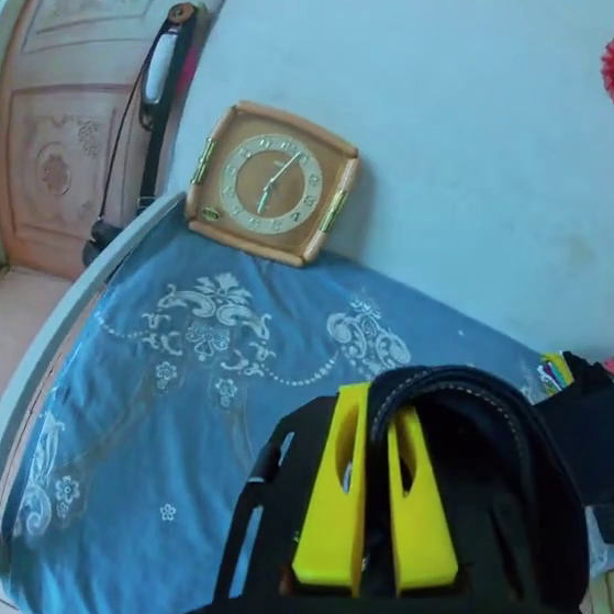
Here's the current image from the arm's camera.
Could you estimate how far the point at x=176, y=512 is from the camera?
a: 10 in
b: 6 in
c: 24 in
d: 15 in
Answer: d
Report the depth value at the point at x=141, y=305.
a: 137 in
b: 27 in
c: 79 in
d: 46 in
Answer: b
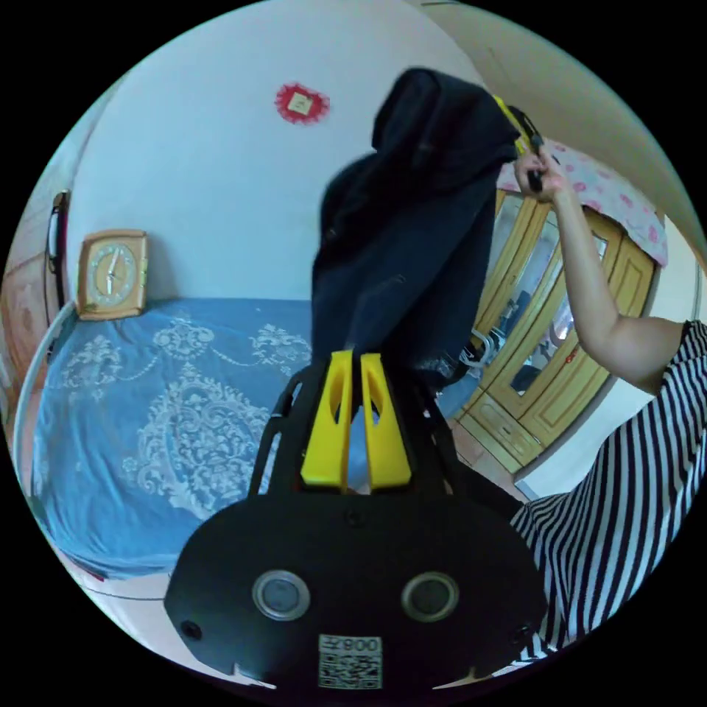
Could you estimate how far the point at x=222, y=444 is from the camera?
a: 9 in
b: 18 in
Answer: b
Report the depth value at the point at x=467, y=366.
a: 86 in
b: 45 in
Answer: b
